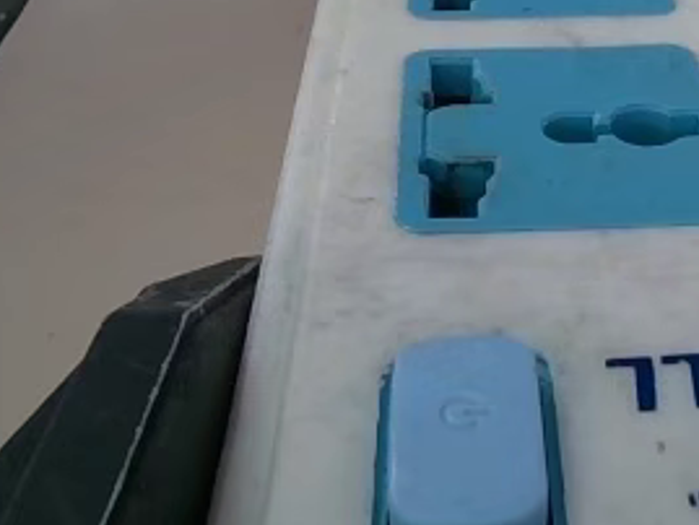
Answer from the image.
depth of the spot at pixel (383,3) (mm) = 126
measured depth of the spot at pixel (367,292) (mm) = 86
camera depth of the spot at pixel (669,74) (mm) = 109
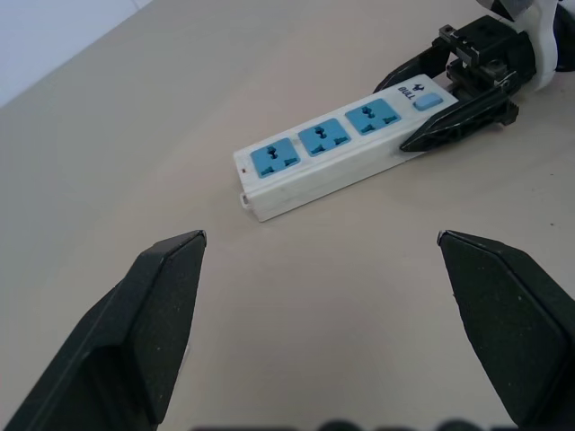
depth of the spot at pixel (508,401) (mm) = 73
measured depth of the spot at pixel (164,312) (mm) = 71
camera depth of the spot at pixel (168,385) (mm) = 72
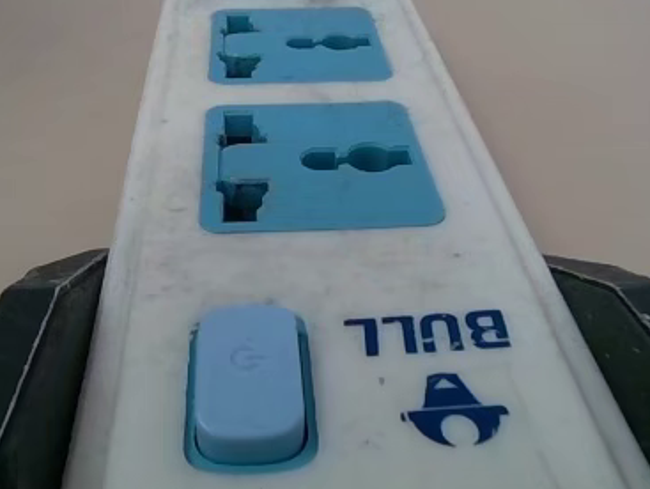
depth of the spot at pixel (330,108) (mm) = 114
measured depth of the spot at pixel (477,275) (mm) = 84
camera depth of the spot at pixel (592,456) (mm) = 69
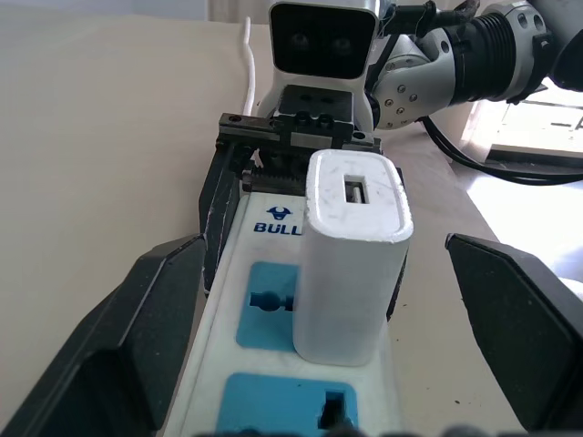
depth of the spot at pixel (400,161) (mm) = 280
measured depth of the spot at pixel (336,310) (mm) = 86
camera depth of the spot at pixel (445,209) (mm) = 236
